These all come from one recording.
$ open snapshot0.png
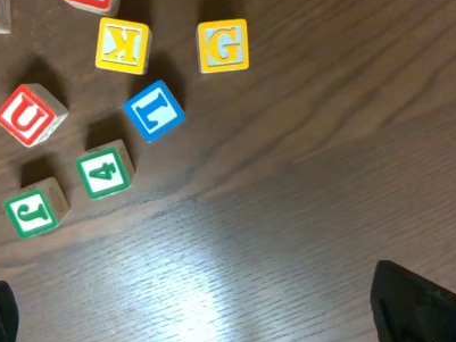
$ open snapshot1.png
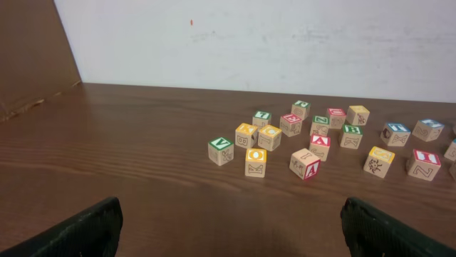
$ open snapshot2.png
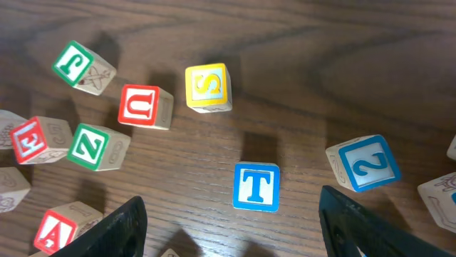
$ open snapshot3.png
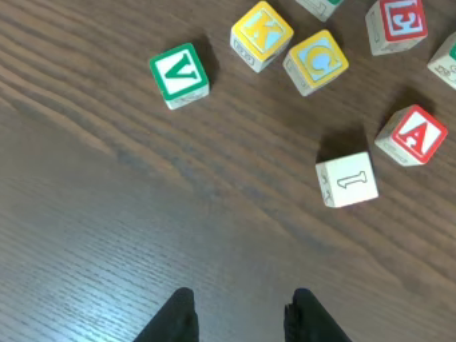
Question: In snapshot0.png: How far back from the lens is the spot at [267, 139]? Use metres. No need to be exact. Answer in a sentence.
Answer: The distance between the camera and the spot at [267, 139] comes out to 0.28 meters.

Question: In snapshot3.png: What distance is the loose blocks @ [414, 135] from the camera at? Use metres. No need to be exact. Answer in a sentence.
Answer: The loose blocks @ [414, 135] sit 0.28 meters from the camera.

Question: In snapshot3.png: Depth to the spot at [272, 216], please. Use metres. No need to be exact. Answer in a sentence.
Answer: By my estimate, the spot at [272, 216] is 0.30 meters from the camera.

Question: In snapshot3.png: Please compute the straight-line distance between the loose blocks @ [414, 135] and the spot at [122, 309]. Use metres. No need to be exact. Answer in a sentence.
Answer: The 3D distance between the loose blocks @ [414, 135] and the spot at [122, 309] comes to 0.23 meters.

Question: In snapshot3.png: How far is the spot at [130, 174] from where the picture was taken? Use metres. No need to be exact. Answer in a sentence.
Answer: The spot at [130, 174] sits 0.30 meters from the camera.

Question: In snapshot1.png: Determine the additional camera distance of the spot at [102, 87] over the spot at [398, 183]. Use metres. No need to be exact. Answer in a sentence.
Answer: Measured from the camera, the spot at [102, 87] sits behind the spot at [398, 183] by 0.31 meters.

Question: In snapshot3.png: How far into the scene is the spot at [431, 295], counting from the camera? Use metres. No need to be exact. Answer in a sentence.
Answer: Along the camera's viewing axis, the spot at [431, 295] is 0.30 meters out.

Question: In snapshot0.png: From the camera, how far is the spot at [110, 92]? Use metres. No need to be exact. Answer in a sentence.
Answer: The distance between the camera and the spot at [110, 92] comes out to 0.26 meters.

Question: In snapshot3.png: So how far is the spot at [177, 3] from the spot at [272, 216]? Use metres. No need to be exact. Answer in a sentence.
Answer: The distance of the spot at [177, 3] from the spot at [272, 216] is about 0.17 meters.

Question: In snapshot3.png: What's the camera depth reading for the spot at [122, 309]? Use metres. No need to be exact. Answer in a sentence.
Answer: The spot at [122, 309] is at a depth of 0.30 meters.

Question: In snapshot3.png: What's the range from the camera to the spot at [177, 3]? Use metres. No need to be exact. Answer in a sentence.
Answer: By my estimate, the spot at [177, 3] is 0.31 meters from the camera.

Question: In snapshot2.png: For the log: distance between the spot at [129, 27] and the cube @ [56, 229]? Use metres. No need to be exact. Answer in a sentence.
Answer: distance from the spot at [129, 27] to the cube @ [56, 229] is roughly 0.18 meters

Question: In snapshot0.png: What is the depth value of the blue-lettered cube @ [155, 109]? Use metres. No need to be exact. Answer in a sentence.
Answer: The blue-lettered cube @ [155, 109] appears at a camera distance of 0.23 meters.

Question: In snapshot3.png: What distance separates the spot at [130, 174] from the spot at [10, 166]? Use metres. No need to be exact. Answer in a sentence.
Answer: Between the spot at [130, 174] and the spot at [10, 166], the distance is 0.08 meters.

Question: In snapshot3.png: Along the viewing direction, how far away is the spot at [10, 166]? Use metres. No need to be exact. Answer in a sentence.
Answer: Looking through the camera, the spot at [10, 166] is about 0.30 meters away.

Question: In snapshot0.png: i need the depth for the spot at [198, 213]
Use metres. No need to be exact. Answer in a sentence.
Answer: In camera coordinates, the spot at [198, 213] has a depth of 0.29 meters.

